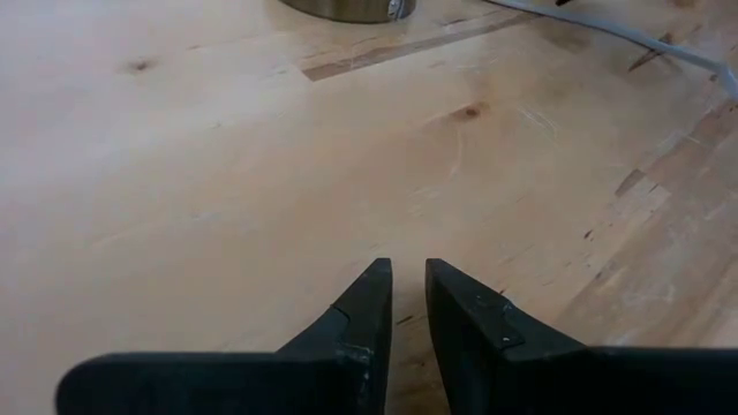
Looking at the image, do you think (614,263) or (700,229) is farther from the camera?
(700,229)

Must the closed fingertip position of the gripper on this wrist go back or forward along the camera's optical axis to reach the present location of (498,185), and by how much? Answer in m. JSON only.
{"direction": "forward", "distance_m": 0.046}

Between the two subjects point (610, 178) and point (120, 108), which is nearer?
point (120, 108)

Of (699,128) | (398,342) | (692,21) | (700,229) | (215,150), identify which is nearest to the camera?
(398,342)

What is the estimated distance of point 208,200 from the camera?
123 mm

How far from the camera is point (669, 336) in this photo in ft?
0.423

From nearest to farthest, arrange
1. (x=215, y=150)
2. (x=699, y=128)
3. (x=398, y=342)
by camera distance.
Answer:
(x=398, y=342)
(x=215, y=150)
(x=699, y=128)

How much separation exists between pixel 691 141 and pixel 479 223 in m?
0.157

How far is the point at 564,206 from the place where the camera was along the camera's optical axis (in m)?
0.156

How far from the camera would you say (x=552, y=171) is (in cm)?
16.8

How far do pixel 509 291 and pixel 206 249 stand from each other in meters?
0.099

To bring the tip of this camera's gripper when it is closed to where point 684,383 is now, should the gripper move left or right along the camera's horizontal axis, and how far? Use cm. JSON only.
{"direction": "right", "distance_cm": 2.0}

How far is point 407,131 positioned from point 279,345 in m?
0.102

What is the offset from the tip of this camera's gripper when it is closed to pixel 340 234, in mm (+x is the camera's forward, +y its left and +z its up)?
(16, 21, 11)

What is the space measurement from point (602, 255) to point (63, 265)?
18.0 cm

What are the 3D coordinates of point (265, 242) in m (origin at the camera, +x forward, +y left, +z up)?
(0.119, 0.034, -0.010)

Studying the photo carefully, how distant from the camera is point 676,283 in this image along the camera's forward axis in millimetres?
144

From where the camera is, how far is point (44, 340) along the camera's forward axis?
9.1 cm

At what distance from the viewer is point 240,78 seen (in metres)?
0.162

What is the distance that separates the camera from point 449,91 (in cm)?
18.8

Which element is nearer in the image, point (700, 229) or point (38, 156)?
point (38, 156)

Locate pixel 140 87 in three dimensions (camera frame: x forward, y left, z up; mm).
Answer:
(147, 92, 49)

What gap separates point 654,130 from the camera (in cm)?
20.5

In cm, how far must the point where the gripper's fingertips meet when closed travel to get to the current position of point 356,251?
2.1

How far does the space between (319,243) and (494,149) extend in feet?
0.309

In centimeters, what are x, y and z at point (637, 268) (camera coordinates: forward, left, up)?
(14.5, -10.4, -2.2)

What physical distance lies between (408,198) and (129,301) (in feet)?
0.309
